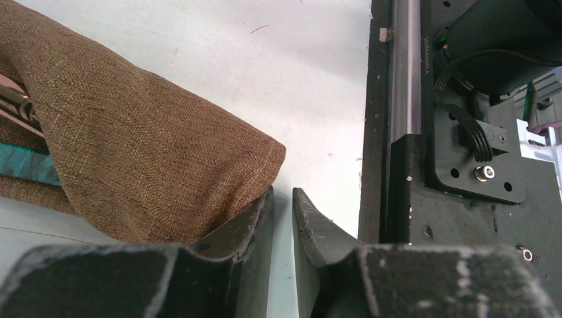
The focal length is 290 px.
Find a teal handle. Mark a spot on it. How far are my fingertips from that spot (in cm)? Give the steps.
Where the fingertips would meet: pixel (279, 194), depth ≈ 14.9 cm
Teal handle: pixel (26, 163), depth ≈ 11.0 cm
Ahead = object depth − fingertip depth = 11.0 − 14.9 = -3.9 cm
Right of the fingertips ≈ -9.8 cm
Down from the fingertips ≈ -1.6 cm
Distance = √(ahead² + right² + down²) = √((-3.9)² + (-9.8)² + (-1.6)²) = 10.7 cm
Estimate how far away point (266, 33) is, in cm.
18.6
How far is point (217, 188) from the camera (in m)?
0.128
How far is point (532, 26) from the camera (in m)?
0.147
